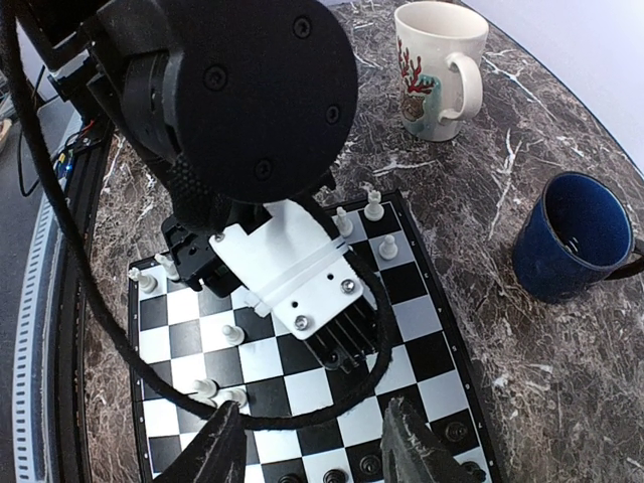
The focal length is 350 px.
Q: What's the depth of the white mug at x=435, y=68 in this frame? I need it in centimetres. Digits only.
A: 27.8
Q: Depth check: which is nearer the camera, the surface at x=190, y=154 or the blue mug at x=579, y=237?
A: surface at x=190, y=154
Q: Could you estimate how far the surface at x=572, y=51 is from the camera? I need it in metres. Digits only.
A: 0.377
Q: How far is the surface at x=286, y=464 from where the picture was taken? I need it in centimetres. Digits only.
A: 21.4
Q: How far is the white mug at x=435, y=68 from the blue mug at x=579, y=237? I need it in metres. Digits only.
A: 0.205
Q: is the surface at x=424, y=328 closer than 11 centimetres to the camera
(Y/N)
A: N
